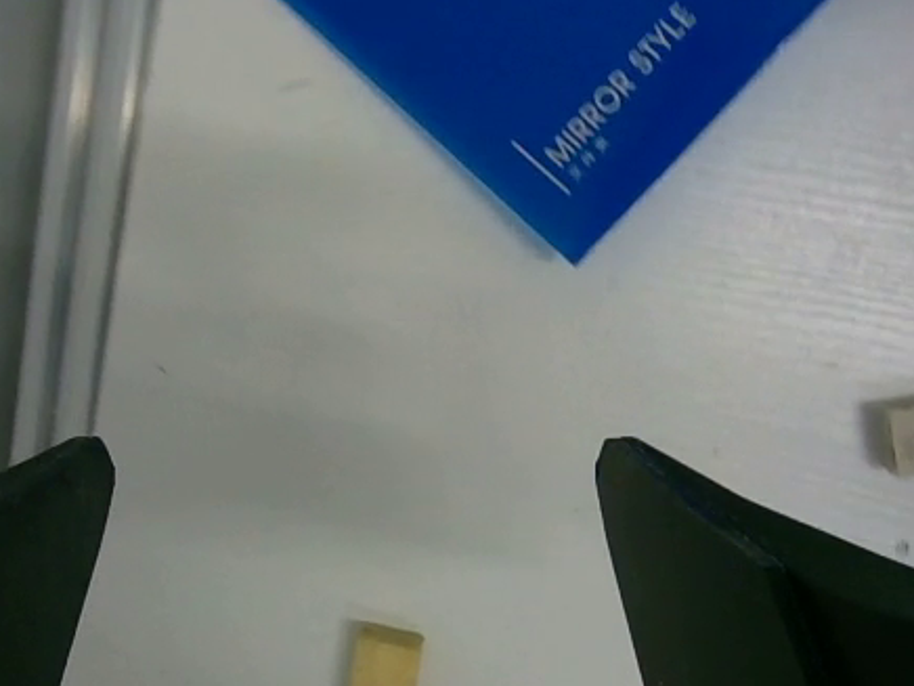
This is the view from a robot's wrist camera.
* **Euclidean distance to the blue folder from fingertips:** 149 millimetres
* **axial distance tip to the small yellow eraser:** 9 millimetres
